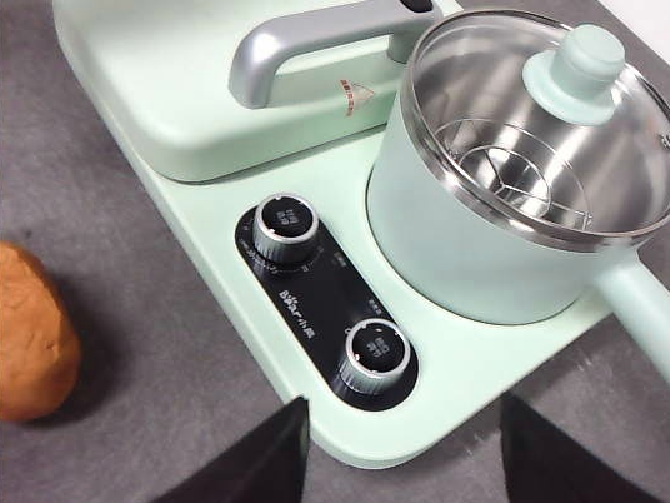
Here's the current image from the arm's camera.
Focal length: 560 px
Query: Would pushing the lid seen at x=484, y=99 to the left, as seen from the camera, move it toward the orange-brown potato?
Result: yes
Query: Is the orange-brown potato neither left of the centre nor in the exact middle of the photo?
Result: no
Query: If a horizontal line swept up the image from its bottom edge, which would it touch first, the lid or the orange-brown potato?
Result: the orange-brown potato
Query: If the lid were pushed directly away from the centre of the photo, which way would it move in the image, left or right?
Result: right
Query: Which gripper side, left or right, should face away from the silver handle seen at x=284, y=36 for a sideways push, as the camera sees it?
Result: right
